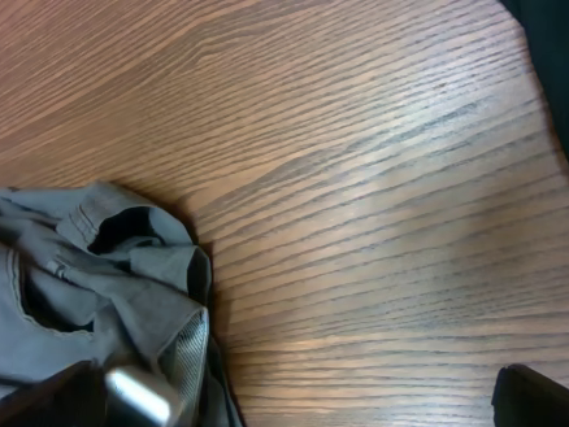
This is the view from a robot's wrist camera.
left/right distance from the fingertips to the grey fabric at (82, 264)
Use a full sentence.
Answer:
Lining my fingers up with the grey fabric at (82, 264) takes a sideways move of 15.7 cm to the left.
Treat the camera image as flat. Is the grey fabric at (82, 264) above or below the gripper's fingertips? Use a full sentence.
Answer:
In the camera image, the grey fabric at (82, 264) is above the gripper's fingertips.
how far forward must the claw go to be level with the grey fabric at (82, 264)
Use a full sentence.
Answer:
To be level with the grey fabric at (82, 264), the gripper must still advance 19.2 cm.
